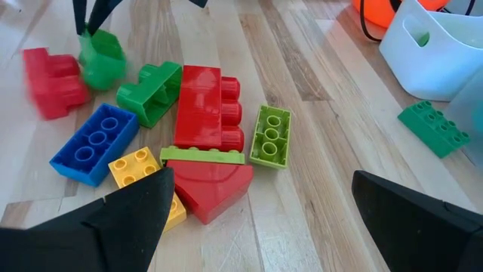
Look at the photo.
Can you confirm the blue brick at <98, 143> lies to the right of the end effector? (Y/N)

N

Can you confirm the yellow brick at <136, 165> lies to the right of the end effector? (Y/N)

N

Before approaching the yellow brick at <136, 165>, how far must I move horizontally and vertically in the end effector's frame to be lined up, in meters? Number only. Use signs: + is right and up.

-0.090, -0.030

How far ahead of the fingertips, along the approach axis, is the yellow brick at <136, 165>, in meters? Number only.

0.070

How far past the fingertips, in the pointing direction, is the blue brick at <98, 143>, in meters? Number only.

0.080

